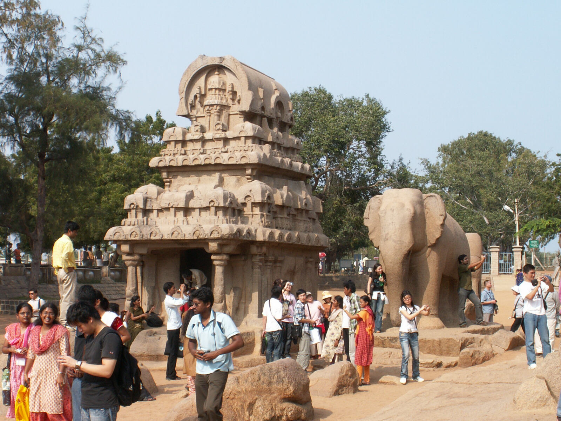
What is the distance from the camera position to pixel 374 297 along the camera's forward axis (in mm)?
13094

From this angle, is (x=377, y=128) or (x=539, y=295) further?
(x=377, y=128)

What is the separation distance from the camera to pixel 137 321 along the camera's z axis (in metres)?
11.1

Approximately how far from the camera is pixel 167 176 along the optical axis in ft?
48.2

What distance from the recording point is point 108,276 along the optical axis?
29312mm

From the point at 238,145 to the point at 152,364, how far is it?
465 centimetres

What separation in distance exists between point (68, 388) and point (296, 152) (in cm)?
997

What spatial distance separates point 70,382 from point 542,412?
452 cm

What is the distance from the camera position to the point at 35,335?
21.2 feet

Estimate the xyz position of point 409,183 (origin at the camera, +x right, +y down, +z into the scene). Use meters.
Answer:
(6.16, -1.29, 33.34)

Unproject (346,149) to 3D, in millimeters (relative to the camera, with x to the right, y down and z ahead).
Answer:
(3107, -2861, 32500)

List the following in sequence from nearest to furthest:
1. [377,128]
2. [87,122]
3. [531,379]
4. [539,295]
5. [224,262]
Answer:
[531,379]
[539,295]
[224,262]
[87,122]
[377,128]

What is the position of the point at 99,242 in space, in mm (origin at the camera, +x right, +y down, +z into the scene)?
(-9422, 1648, 36094)

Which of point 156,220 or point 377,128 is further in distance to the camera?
point 377,128

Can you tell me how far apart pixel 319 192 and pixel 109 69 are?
13.4 meters

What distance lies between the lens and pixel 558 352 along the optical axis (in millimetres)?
7613

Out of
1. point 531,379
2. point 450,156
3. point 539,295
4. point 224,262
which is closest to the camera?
point 531,379

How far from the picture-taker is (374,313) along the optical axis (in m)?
13.3

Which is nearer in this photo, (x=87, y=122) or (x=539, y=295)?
(x=539, y=295)

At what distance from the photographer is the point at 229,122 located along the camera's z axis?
47.9 feet

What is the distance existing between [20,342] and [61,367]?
1.36 m

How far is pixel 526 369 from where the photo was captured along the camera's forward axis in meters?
10.1

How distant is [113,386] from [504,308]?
21.3 m
